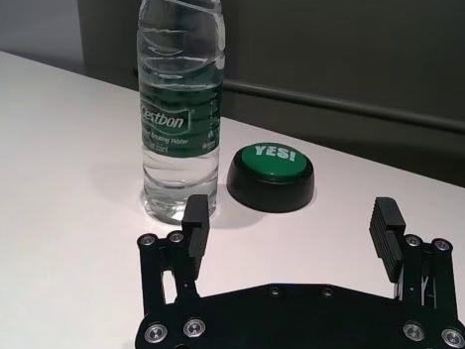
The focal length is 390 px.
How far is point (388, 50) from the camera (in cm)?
84.4
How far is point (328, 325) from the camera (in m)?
0.103
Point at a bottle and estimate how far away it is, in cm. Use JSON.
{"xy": [181, 28], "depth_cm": 25.3}
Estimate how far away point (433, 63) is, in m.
0.831
